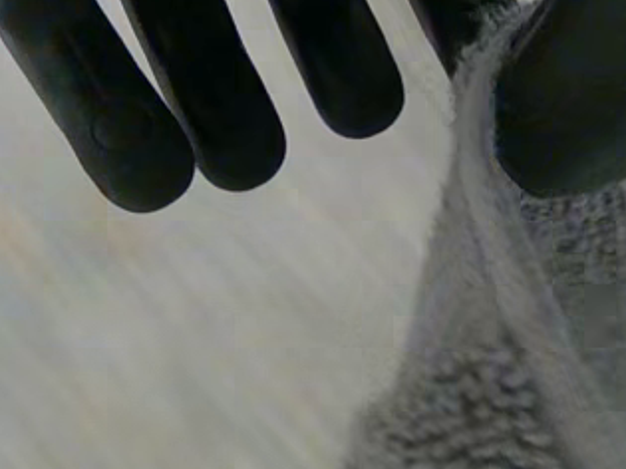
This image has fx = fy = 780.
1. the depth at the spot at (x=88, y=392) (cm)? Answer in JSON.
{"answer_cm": 50.1}
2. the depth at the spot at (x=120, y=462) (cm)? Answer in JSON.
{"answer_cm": 49.8}
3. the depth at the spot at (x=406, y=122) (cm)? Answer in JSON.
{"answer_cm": 57.1}
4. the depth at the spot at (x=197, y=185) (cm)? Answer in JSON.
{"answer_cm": 53.5}
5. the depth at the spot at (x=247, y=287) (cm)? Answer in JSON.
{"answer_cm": 53.0}
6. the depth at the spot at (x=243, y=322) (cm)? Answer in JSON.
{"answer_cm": 52.6}
